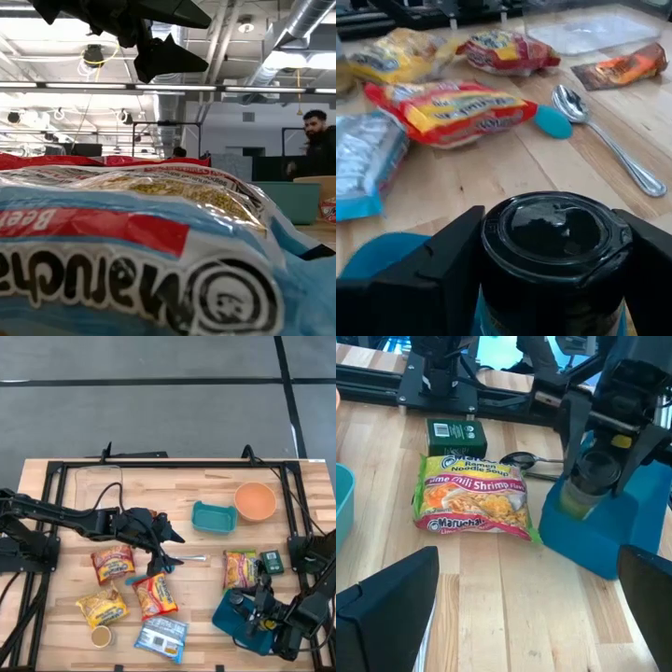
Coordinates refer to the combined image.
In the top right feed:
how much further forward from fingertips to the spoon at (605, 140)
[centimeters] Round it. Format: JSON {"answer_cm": 22}
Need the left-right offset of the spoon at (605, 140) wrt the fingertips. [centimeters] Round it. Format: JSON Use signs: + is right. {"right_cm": 8}
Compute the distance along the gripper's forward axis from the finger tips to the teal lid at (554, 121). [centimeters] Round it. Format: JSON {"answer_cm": 23}
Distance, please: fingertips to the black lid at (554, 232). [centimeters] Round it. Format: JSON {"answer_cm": 2}
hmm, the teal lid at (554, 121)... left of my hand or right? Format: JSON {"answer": "right"}
